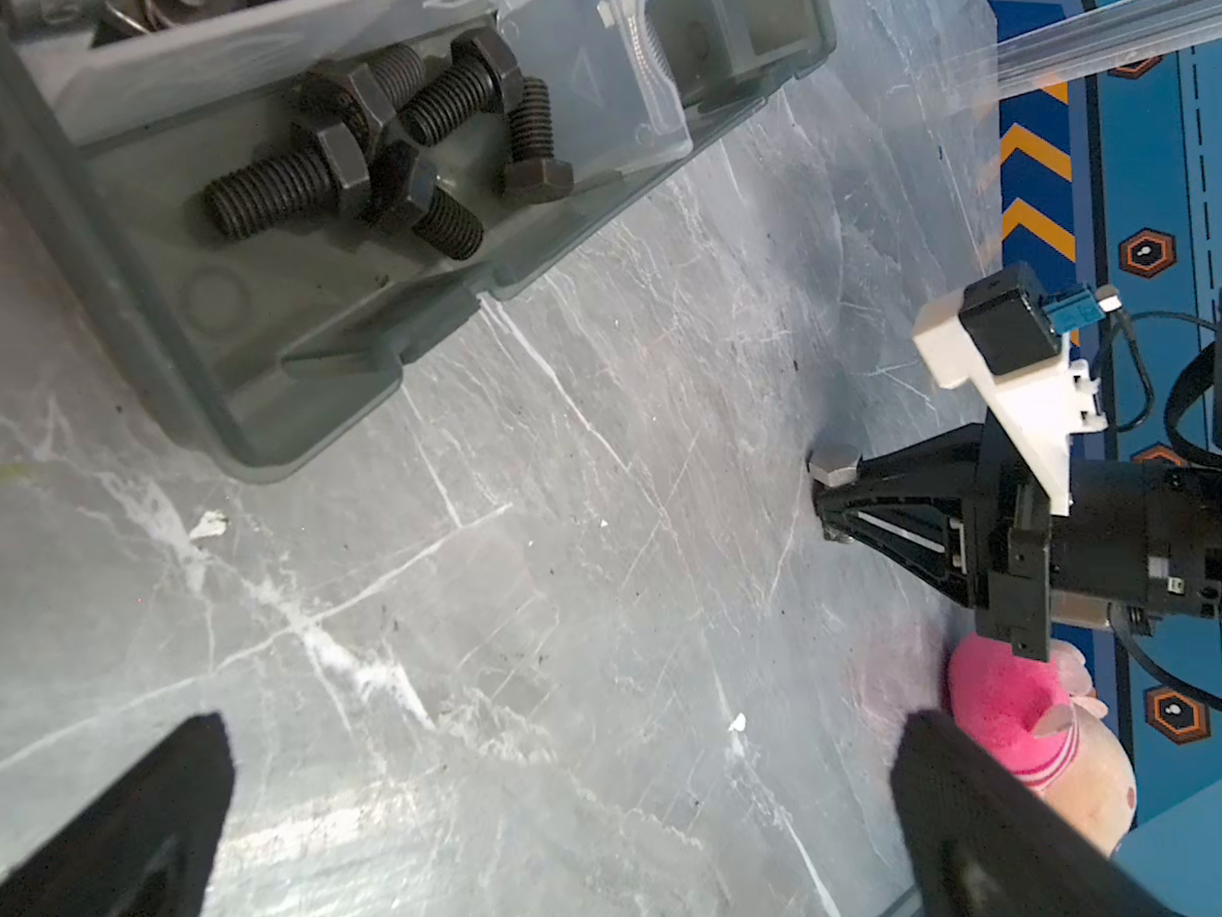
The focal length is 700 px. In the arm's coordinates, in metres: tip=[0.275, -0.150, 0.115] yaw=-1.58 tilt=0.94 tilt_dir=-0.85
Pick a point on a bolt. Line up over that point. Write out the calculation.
Bolt: pixel (540, 180)
Going straight down, the gripper lands at: (247, 623)
Offset right in the picture ≈ 0.070 m
Offset up in the picture ≈ 0.112 m
Picture right, in the arm's axes = (cos(yaw), sin(yaw)) = (cos(-1.58), sin(-1.58)) = (-0.009, -1.000)
Picture up, in the arm's axes = (-sin(yaw), cos(yaw)) = (1.000, -0.009)
Move = offset right × picture right + offset up × picture up = 0.070 × (-0.009, -1.000) + 0.112 × (1.000, -0.009) = (0.111, -0.071) m
Goal = tip + move = (0.275, -0.150) + (0.111, -0.071) = (0.386, -0.221) m
Length of the move = √(0.111² + (-0.071)²) = 0.132 m
Lined up before the move (within 0.02 m)? 0.132 ≥ 0.02, so no
